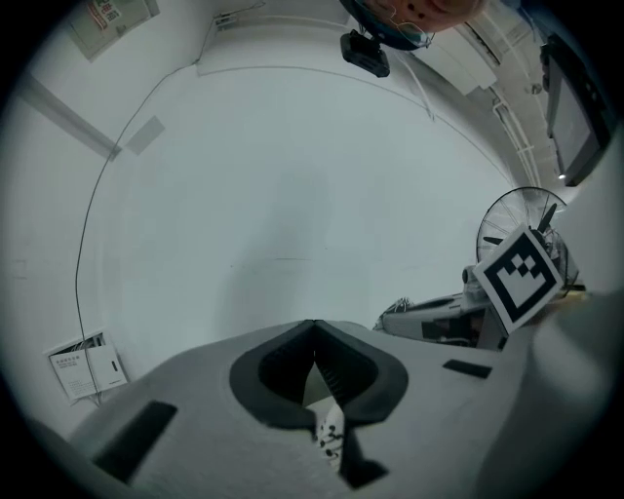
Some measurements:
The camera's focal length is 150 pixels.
Looking through the camera, the surface at [284, 147] is about 53 cm away.
The distance from the surface at [308, 169] to the surface at [410, 264] is 61 cm.
Seen from the camera, the surface at [308, 169] lies at a depth of 54 cm.
In the real scene, the surface at [297, 238] and the surface at [309, 242] are separated by 4 cm, point to point.
